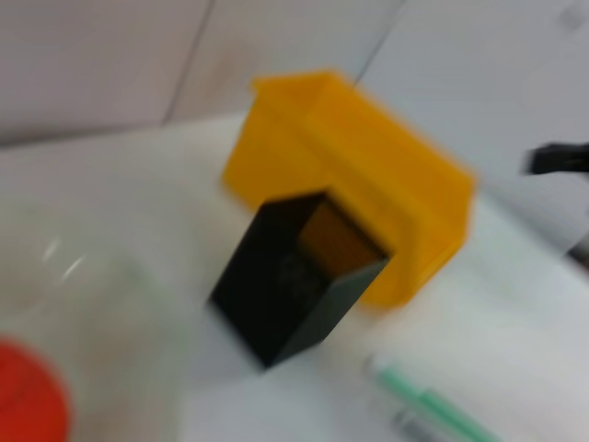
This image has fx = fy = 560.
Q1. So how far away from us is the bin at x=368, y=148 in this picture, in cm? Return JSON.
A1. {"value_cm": 58.1}

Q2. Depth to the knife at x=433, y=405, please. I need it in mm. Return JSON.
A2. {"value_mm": 436}

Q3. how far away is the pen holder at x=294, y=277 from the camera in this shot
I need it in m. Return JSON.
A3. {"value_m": 0.360}

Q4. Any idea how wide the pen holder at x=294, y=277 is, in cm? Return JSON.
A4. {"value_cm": 11.8}

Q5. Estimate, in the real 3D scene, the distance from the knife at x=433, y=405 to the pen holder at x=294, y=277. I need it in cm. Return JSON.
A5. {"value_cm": 16.9}

